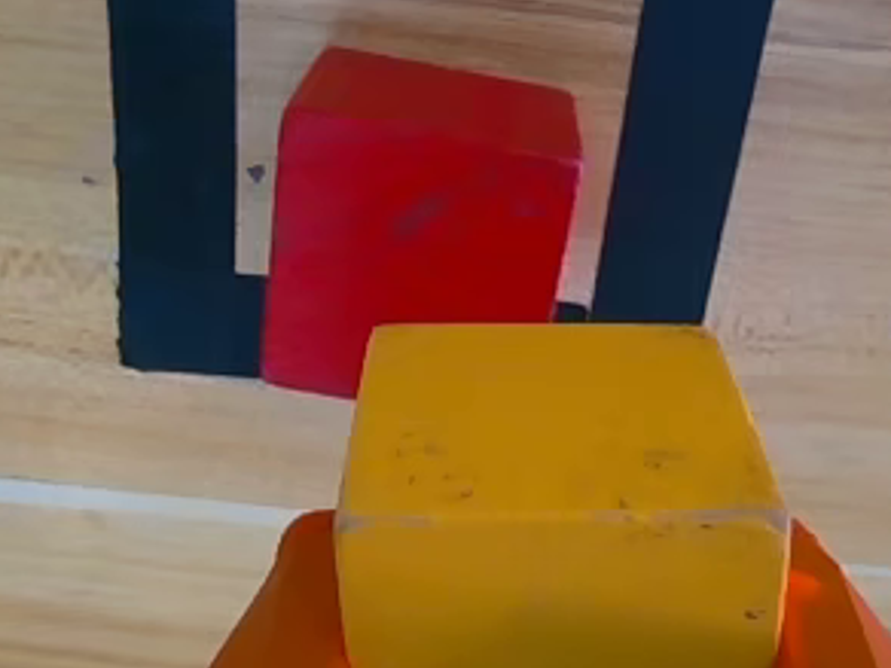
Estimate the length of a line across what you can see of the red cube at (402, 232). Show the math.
Actual span ≈ 3.8 cm
Endpoints: (276, 211), (559, 260)
Span in pixels = sqrt((559 - 276)^2 + (260 - 211)^2) = 287 px
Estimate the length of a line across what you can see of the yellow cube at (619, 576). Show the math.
Actual span ≈ 4.1 cm
Endpoints: (340, 576), (782, 576)
Span in pixels = 782 - 340 = 442 px
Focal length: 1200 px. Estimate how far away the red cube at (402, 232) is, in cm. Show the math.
Distance = focal length * actual span / span in pixels = 1200 * 3.8 / 287 = 15.9 cm
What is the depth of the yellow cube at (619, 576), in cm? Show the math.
Distance = focal length * actual span / span in pixels = 1200 * 4.1 / 442 = 11.1 cm
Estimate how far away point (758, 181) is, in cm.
19.6
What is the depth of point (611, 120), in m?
0.19
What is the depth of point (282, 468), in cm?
22.6
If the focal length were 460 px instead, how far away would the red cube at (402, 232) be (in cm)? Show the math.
Distance = focal length * actual span / span in pixels = 460 * 3.8 / 287 = 6.1 cm
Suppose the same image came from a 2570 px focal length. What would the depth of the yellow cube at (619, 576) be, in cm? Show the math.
Distance = focal length * actual span / span in pixels = 2570 * 4.1 / 442 = 23.8 cm
